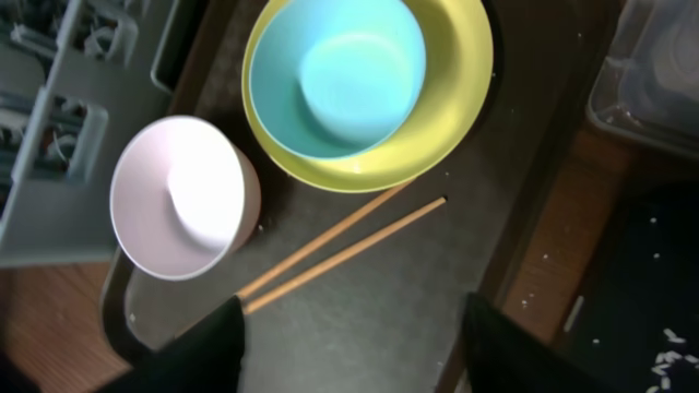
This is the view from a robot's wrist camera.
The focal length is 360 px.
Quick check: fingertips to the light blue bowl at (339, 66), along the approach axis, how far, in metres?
0.218 metres.
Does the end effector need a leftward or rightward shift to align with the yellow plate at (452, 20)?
Right.
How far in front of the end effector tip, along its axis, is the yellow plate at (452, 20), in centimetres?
20.3 centimetres.
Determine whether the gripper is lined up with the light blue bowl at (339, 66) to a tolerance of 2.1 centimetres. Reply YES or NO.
NO.
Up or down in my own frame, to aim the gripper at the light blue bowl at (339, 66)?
Up.
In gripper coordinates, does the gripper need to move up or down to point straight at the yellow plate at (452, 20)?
Up.
